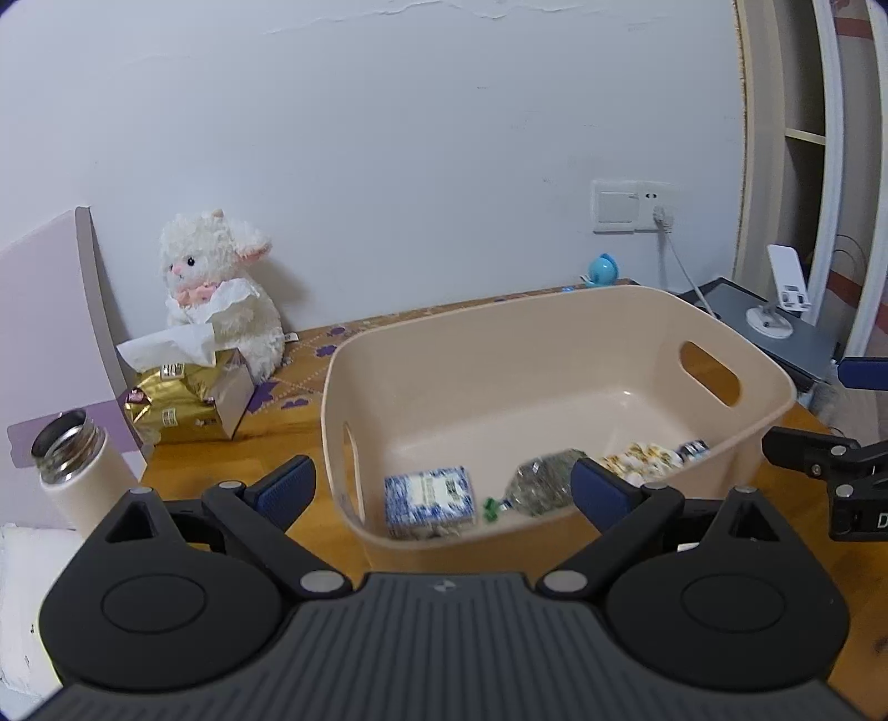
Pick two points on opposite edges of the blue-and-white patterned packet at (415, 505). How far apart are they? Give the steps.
Physical size ≈ 6.3 cm
Edge pixels: (385, 510), (472, 497)
Size in the image = √((472 - 385)² + (510 - 497)²) = 88 px
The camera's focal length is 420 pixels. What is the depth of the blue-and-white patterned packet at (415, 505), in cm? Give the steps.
Distance from the camera = focal length · physical size / size in the image = 420 · 6.3 / 88 = 30.1 cm
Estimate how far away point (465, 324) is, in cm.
33.1
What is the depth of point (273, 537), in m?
0.072
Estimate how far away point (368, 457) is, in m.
0.319
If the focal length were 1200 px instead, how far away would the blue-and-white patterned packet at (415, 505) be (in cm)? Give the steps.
Distance from the camera = focal length · physical size / size in the image = 1200 · 6.3 / 88 = 85.9 cm
